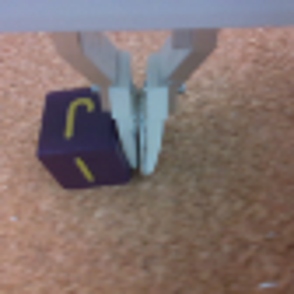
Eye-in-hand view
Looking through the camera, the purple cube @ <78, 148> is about 21.1 cm away.
